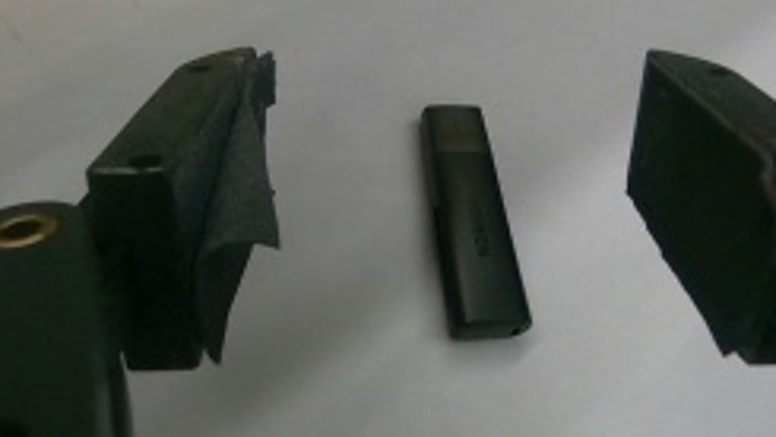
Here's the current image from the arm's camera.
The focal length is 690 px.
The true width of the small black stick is 0.7 inches.
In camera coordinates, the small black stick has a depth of 6.3 inches.
